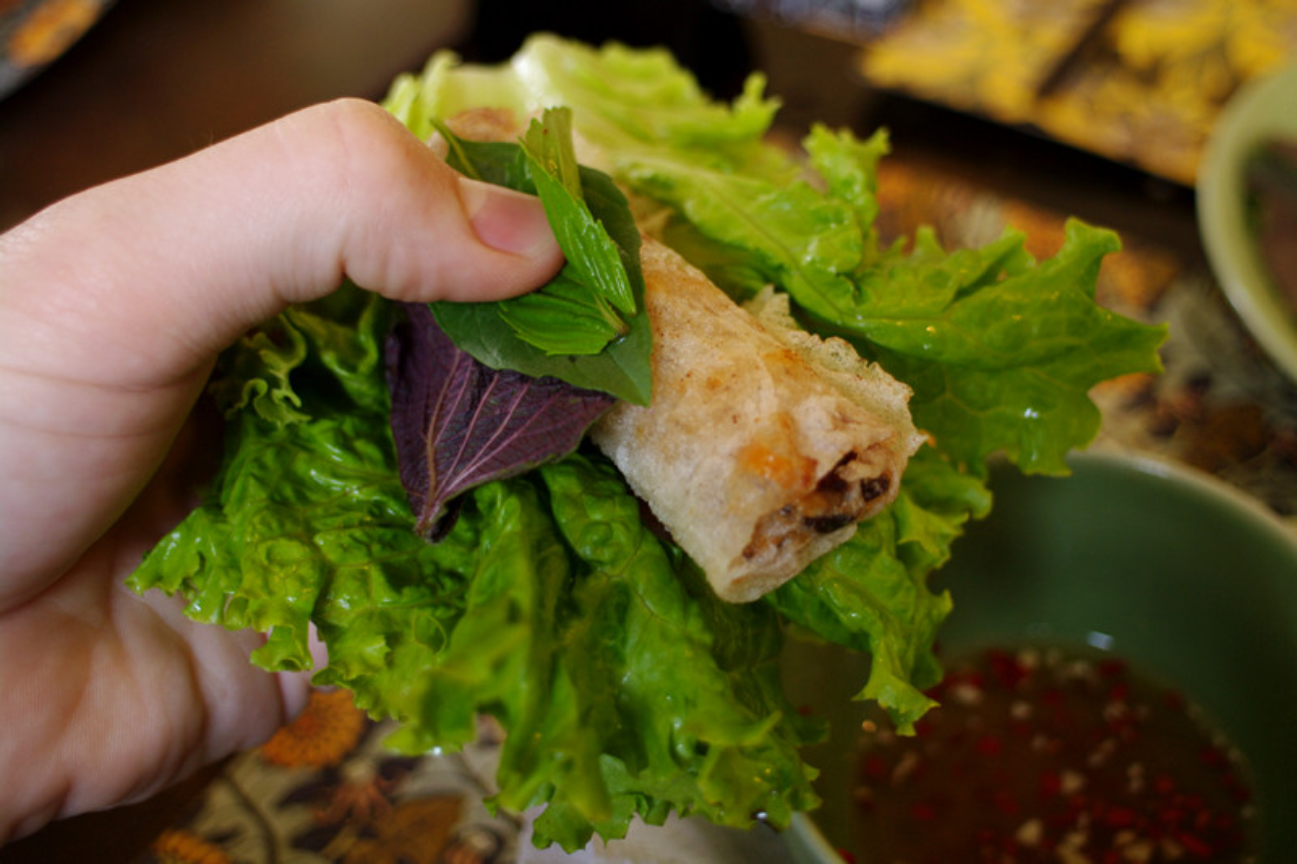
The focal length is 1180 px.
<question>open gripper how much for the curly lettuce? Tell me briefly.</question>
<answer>4.5in, roughly.</answer>
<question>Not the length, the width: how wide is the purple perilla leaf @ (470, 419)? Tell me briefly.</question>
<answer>About 1.0in, judging by the image.</answer>
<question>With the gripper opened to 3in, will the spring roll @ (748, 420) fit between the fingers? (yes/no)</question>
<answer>Yes</answer>
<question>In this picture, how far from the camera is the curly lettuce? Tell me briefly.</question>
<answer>Close to 6.1in.</answer>
